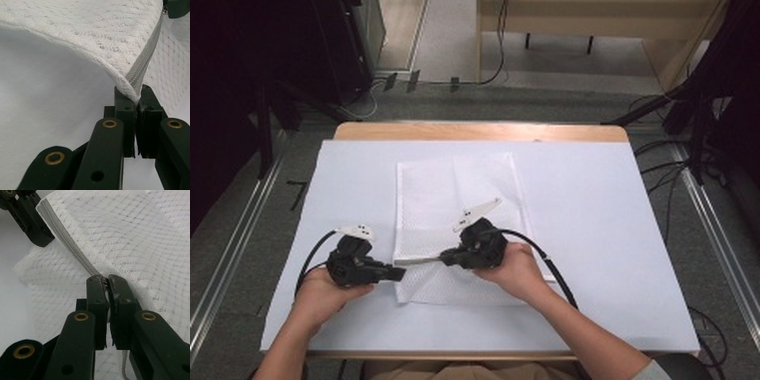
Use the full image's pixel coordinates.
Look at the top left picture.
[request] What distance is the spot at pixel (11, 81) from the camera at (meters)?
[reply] 0.12 m
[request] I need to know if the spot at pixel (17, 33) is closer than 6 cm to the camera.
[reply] no
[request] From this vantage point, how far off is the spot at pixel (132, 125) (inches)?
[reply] 3 in
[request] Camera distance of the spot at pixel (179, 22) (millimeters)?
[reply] 191 mm
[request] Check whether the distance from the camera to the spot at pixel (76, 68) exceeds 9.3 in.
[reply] no
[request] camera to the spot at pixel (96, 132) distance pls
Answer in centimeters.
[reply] 7 cm
